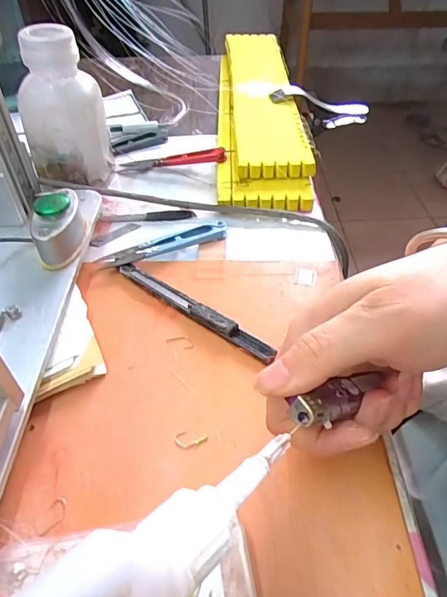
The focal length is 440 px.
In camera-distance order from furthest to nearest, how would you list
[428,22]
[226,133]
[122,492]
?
1. [428,22]
2. [226,133]
3. [122,492]

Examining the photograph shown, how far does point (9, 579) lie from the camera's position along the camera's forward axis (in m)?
0.185

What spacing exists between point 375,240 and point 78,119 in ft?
3.980

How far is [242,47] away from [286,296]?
0.460 meters

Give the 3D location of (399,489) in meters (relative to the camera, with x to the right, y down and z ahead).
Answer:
(0.084, 0.092, 0.213)

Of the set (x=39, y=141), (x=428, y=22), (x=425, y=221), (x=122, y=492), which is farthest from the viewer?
(x=428, y=22)

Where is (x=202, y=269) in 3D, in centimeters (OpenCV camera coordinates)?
(-1.5, -2.1, 32.0)

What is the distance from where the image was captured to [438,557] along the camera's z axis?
11.05 inches

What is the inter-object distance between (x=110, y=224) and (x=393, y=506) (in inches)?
10.95

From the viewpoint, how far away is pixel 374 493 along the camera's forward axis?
0.688 feet

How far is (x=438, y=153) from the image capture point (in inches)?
67.54

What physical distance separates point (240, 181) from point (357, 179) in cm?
129.4

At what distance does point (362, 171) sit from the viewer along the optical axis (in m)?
1.619

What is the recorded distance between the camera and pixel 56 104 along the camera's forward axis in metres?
0.332

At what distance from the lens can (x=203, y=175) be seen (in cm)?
41.1

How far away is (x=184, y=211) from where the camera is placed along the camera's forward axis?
36.6cm

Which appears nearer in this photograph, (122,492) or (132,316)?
(122,492)

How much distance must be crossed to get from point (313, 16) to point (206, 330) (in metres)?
1.606

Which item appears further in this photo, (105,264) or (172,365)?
(105,264)

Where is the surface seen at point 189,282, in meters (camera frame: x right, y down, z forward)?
(-0.024, -0.011, 0.307)

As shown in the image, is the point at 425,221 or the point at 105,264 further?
the point at 425,221

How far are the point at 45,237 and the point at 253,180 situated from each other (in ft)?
0.592

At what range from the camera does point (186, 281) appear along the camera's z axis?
1.012ft
